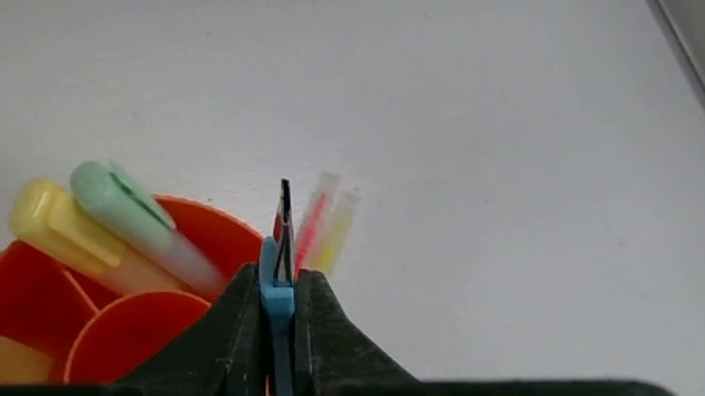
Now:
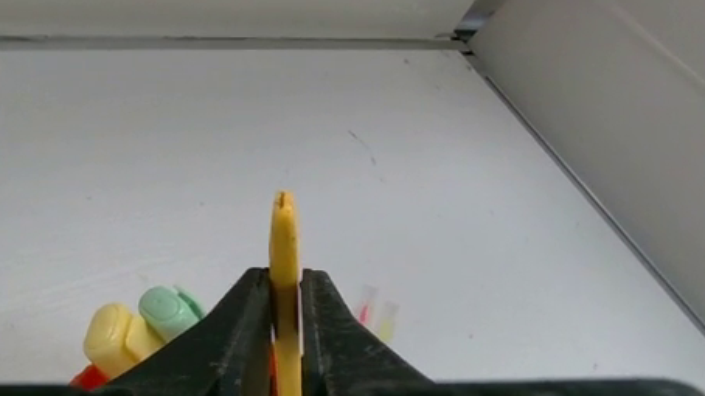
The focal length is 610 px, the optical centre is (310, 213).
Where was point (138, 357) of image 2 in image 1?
[63, 237]
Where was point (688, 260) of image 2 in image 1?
out of view
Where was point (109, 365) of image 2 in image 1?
[37, 241]
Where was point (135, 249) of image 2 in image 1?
[130, 83]
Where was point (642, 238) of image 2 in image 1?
out of view
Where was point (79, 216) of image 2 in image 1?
[73, 43]
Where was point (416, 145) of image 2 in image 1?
out of view
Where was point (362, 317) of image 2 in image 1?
[368, 173]
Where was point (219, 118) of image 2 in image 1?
out of view
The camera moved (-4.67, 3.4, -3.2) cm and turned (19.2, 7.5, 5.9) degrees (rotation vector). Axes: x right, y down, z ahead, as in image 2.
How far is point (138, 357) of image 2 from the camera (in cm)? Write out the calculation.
Same point in image 1: (63, 237)
Lens distortion: small
Corrected for the turn = (63, 237) rotated by (-19.2, -7.5, -5.9) degrees = (-46, 497)
Shift in x = -46 - 138 = -184 px
Pixels from centre = -46 - 310 = -356 px
Depth = (focal length × move right - pixels from centre × move ahead) / shift = (610 × (-4.67) - (-356) × (-3.2)) / (-184) = (-2848.7 - 1139.2) / (-184) = -3987.9 / (-184) = 21.7 cm
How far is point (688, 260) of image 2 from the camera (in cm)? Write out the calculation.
Same point in image 1: out of view, so can't triangulate
Estimated depth ≈ 66.4 cm
